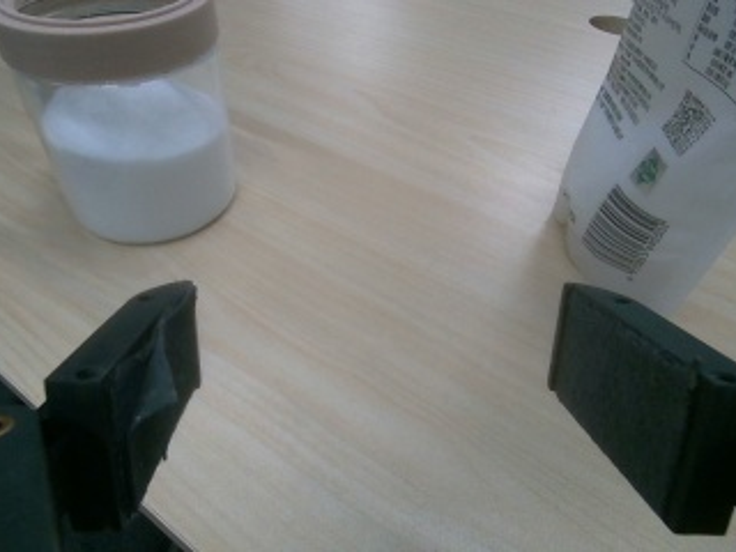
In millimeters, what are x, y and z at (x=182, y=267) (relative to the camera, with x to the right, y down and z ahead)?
(-80, -3, 210)

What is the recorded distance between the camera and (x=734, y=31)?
6.03 inches

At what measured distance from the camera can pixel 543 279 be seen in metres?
0.225

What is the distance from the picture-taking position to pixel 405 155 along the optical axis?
284mm

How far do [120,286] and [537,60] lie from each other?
0.342 metres

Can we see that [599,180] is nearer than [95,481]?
No

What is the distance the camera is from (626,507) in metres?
0.158

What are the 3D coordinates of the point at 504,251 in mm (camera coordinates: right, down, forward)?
(62, -11, 235)

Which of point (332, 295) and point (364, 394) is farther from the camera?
point (332, 295)

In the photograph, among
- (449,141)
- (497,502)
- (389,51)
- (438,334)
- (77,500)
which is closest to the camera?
(77,500)

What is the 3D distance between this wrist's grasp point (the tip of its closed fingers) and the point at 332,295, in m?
0.095

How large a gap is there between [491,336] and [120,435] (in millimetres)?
157

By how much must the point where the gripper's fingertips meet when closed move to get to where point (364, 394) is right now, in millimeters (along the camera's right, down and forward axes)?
(-1, 35, 64)

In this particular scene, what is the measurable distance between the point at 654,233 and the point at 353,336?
0.116 meters

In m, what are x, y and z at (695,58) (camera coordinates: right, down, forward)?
(0.105, -0.070, 0.169)

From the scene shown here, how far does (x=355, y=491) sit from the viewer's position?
0.153 meters

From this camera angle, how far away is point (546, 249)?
0.238 m

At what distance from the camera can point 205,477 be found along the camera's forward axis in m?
0.151

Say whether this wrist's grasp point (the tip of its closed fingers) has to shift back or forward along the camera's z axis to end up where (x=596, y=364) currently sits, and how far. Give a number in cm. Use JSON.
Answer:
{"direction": "back", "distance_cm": 2.1}

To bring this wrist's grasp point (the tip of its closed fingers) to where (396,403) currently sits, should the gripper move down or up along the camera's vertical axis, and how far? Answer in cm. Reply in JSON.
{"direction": "down", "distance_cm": 3.8}

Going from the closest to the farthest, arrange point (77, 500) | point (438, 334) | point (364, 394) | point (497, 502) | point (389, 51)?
point (77, 500) < point (497, 502) < point (364, 394) < point (438, 334) < point (389, 51)

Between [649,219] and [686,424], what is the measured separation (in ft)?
0.446

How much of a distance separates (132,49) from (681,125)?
18.5 cm

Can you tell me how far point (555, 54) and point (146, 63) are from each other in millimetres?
339

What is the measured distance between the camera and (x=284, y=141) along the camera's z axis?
0.285m

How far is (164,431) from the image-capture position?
0.252ft

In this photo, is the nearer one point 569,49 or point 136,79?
point 136,79
